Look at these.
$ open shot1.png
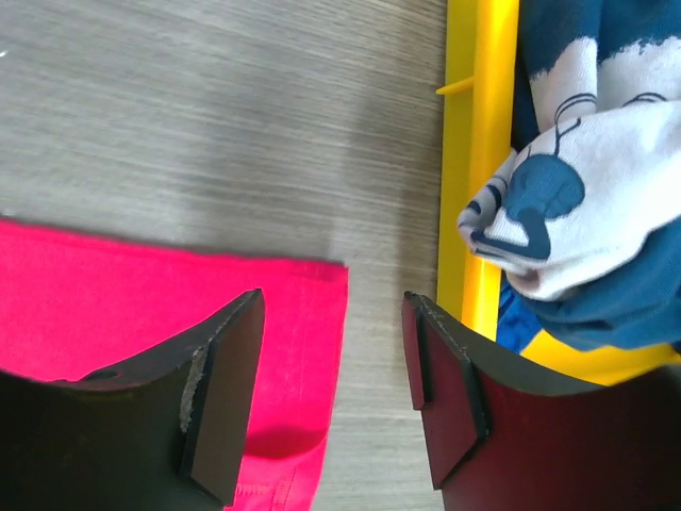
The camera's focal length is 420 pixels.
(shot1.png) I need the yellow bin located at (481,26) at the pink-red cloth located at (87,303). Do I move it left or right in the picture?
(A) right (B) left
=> B
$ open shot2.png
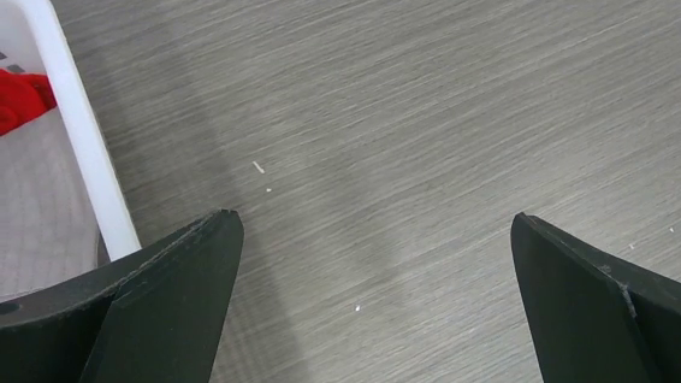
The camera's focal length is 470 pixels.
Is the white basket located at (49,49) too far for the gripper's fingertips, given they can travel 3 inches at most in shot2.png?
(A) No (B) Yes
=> B
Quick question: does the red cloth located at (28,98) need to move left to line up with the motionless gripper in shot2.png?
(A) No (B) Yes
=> A
